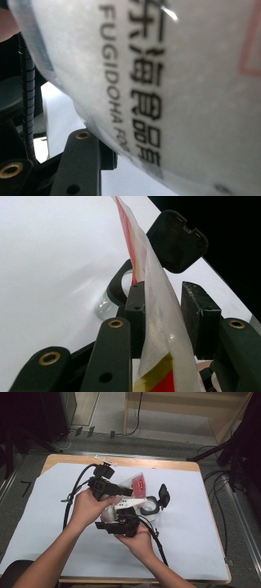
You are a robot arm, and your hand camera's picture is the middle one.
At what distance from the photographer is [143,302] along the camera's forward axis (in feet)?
0.283

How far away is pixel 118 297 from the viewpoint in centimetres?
21.5

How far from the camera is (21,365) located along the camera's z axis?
222mm

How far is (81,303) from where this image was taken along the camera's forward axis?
281mm

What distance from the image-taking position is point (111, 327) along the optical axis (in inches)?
2.93

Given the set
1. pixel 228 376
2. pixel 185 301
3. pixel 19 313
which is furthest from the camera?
pixel 19 313

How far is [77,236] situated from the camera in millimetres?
330

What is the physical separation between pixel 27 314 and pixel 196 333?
23.6 cm

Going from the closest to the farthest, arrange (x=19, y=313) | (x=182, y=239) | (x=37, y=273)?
(x=182, y=239), (x=19, y=313), (x=37, y=273)

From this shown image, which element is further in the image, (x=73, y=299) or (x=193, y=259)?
(x=73, y=299)

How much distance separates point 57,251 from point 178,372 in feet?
0.947

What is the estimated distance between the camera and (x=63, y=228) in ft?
1.068

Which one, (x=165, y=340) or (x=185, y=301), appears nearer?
(x=165, y=340)

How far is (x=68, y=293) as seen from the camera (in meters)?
0.280

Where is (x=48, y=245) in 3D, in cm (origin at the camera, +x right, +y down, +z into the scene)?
(-13.2, -7.9, 30.1)

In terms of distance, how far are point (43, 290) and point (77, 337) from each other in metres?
0.084

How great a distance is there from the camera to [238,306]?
43.3 cm

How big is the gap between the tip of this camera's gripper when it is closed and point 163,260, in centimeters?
14.2

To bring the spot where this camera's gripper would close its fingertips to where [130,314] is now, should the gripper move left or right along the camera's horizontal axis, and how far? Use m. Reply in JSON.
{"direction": "left", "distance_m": 0.020}

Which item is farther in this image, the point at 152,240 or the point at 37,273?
the point at 37,273

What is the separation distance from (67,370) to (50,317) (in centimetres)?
21.5

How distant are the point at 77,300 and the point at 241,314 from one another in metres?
0.394

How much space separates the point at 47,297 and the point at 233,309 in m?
0.410

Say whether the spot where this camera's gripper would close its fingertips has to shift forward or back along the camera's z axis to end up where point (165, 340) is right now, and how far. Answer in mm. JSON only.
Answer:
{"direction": "back", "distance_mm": 33}

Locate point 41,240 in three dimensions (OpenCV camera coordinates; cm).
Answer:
(-14.2, -8.7, 30.0)

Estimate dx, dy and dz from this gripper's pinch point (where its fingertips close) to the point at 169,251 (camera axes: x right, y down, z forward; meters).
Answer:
(0.032, -0.057, 0.119)

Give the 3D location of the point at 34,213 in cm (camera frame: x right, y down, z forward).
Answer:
(-16.3, -13.6, 31.5)
